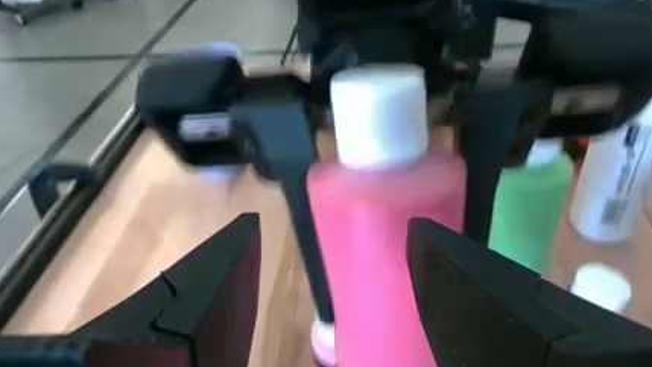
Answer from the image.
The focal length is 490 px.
Operator: Give me the fingertip distance to the white cap. Give it in cm.
Robot: 4.2 centimetres away.
